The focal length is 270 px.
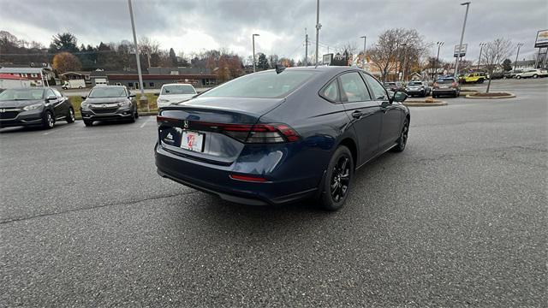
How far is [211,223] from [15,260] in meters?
1.57

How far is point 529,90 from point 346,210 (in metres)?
32.1

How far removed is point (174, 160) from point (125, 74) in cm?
7758

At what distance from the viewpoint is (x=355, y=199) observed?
10.9 ft

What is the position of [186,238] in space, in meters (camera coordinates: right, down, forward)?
(-0.81, 0.78, 2.53)

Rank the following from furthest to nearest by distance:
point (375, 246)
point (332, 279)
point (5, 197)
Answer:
point (5, 197) → point (375, 246) → point (332, 279)

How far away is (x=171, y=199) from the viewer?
3318 mm

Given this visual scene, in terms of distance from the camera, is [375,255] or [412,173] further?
[412,173]

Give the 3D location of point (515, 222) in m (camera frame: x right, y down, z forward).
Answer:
(2.45, 0.69, 2.77)

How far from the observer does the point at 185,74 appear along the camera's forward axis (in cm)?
7025

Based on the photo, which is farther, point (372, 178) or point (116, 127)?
point (116, 127)

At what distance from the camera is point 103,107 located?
363 inches

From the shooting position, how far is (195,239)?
2502mm

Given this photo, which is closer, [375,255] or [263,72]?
[375,255]

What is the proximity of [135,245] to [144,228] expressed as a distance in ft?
0.92

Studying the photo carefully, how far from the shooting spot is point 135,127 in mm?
8992

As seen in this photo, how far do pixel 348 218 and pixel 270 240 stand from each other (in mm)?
915

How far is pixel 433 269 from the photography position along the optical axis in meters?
2.10

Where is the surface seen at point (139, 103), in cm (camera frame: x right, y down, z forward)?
(-757, -288, 1542)

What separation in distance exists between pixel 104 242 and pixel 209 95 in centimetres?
183

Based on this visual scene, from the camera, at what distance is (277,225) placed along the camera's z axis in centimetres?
275

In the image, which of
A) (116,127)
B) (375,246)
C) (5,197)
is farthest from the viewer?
(116,127)

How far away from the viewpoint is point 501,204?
318 cm
